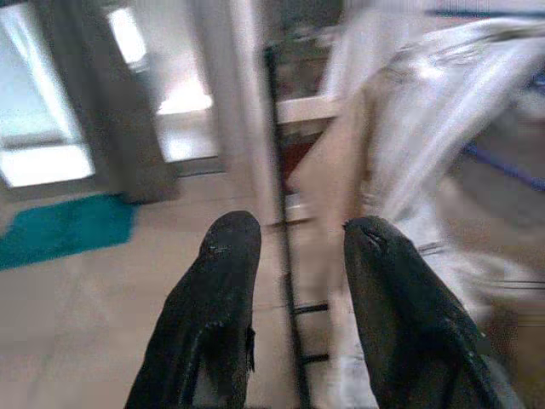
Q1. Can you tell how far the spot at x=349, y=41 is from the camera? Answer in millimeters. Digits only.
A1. 568

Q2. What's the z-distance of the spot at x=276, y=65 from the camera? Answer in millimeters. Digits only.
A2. 479

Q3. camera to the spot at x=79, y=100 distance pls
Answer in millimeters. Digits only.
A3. 1040

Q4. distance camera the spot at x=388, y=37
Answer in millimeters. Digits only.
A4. 517

